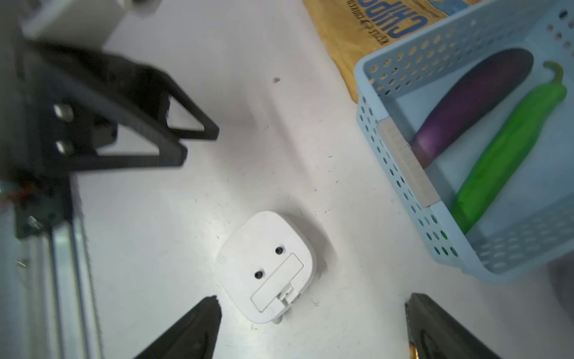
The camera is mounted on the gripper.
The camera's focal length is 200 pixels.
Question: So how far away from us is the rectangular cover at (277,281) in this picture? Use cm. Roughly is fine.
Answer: about 19 centimetres

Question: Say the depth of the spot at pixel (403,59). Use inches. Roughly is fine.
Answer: about 8 inches

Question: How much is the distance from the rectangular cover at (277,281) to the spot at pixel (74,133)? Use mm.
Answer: about 185 millimetres

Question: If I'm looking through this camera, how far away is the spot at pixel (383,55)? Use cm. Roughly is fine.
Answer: about 20 centimetres

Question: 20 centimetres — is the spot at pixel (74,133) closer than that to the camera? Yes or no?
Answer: yes

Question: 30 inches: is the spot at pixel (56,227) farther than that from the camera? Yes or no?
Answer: no

